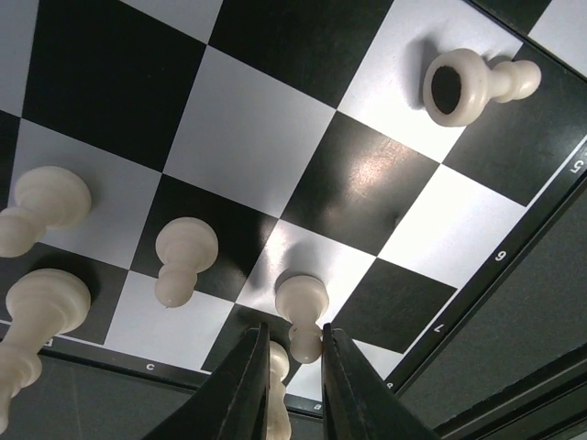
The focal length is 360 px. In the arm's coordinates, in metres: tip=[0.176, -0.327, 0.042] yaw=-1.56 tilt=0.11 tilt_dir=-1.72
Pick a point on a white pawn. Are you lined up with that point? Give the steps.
White pawn: pixel (53, 199)
Spot straight below the gripper: (297, 346)
Error right in the image ≈ -0.056 m
Error up in the image ≈ 0.041 m
Image right, in the arm's axes = (cos(yaw), sin(yaw)) = (cos(-1.56), sin(-1.56)) = (0.011, -1.000)
Image up, in the arm's axes = (-sin(yaw), cos(yaw)) = (1.000, 0.011)
Move = error right · image right + error up · image up = -0.056 · (0.011, -1.000) + 0.041 · (1.000, 0.011) = (0.040, 0.056) m
Target = tip + move = (0.176, -0.327) + (0.040, 0.056) = (0.216, -0.271) m
Length of the move = √(0.040² + 0.056²) = 0.069 m
Lined up (within 0.02 m)? 0.069 ≥ 0.02, so no
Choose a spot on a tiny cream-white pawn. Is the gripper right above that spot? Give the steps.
Tiny cream-white pawn: pixel (186, 245)
Spot straight below the gripper: (297, 346)
Error right in the image ≈ -0.027 m
Error up in the image ≈ 0.027 m
Image right, in the arm's axes = (cos(yaw), sin(yaw)) = (cos(-1.56), sin(-1.56)) = (0.011, -1.000)
Image up, in the arm's axes = (-sin(yaw), cos(yaw)) = (1.000, 0.011)
Move = error right · image right + error up · image up = -0.027 · (0.011, -1.000) + 0.027 · (1.000, 0.011) = (0.027, 0.027) m
Target = tip + move = (0.176, -0.327) + (0.027, 0.027) = (0.203, -0.300) m
Length of the move = √(0.027² + 0.027²) = 0.038 m
Lined up (within 0.02 m)? 0.038 ≥ 0.02, so no
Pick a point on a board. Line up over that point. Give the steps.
Board: pixel (266, 119)
Spot straight below the gripper: (297, 346)
Error right in the image ≈ -0.006 m
Error up in the image ≈ 0.057 m
Image right, in the arm's axes = (cos(yaw), sin(yaw)) = (cos(-1.56), sin(-1.56)) = (0.011, -1.000)
Image up, in the arm's axes = (-sin(yaw), cos(yaw)) = (1.000, 0.011)
Move = error right · image right + error up · image up = -0.006 · (0.011, -1.000) + 0.057 · (1.000, 0.011) = (0.057, 0.007) m
Target = tip + move = (0.176, -0.327) + (0.057, 0.007) = (0.233, -0.320) m
Length of the move = √(0.057² + 0.007²) = 0.057 m
Already lined up (within 0.02 m)? 0.057 ≥ 0.02, so no
